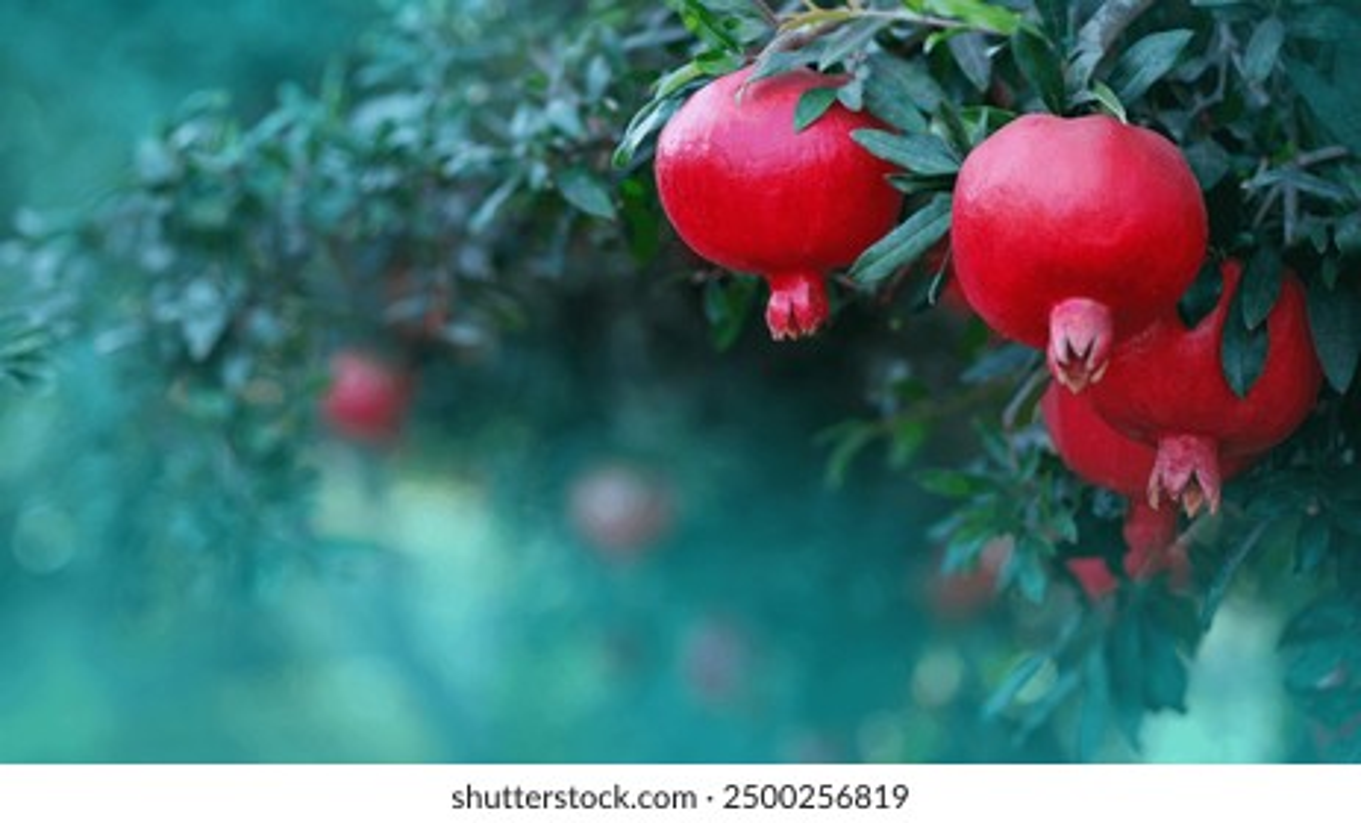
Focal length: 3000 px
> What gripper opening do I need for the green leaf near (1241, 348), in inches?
Best guess: 0.7 inches.
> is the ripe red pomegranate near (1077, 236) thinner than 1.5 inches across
nope
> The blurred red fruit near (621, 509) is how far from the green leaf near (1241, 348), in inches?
Roughly 51.4 inches in a straight line.
